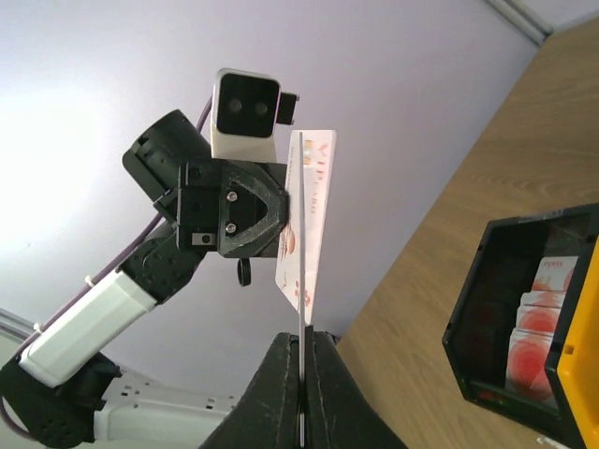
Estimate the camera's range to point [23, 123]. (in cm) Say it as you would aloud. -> Sixty-two centimetres.
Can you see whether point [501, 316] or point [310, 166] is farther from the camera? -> Point [501, 316].
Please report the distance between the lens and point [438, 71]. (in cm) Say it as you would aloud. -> Sixty-nine centimetres.
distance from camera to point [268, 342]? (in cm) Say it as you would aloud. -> Seventy-seven centimetres.
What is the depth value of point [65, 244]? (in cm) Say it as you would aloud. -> Sixty-eight centimetres.
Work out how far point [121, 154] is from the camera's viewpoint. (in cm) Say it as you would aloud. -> Sixty-five centimetres.
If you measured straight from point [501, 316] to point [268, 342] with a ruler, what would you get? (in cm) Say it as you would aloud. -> Fifty centimetres.
